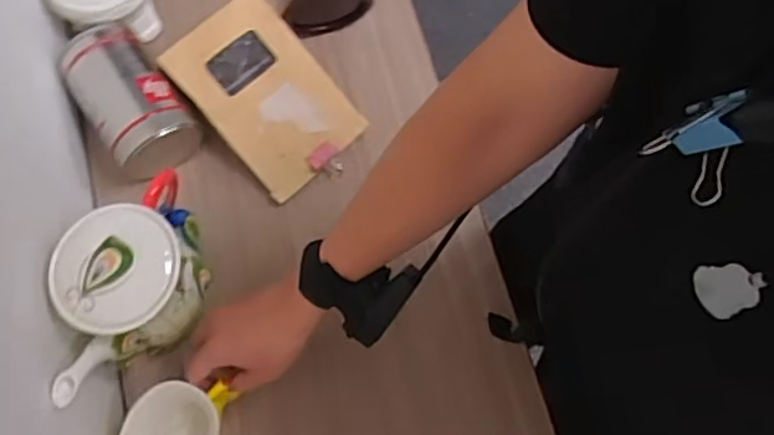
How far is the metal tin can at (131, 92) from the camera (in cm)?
72.9
